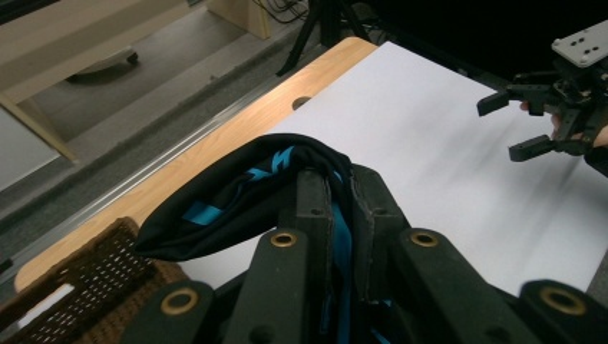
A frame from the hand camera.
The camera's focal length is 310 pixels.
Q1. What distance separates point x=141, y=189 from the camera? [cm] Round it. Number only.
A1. 54

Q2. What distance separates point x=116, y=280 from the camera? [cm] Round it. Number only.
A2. 39

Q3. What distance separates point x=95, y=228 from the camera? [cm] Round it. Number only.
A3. 50

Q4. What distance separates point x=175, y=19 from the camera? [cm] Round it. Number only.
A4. 136

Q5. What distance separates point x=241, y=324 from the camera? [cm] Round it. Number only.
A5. 5

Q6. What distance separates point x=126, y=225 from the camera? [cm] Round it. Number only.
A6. 35

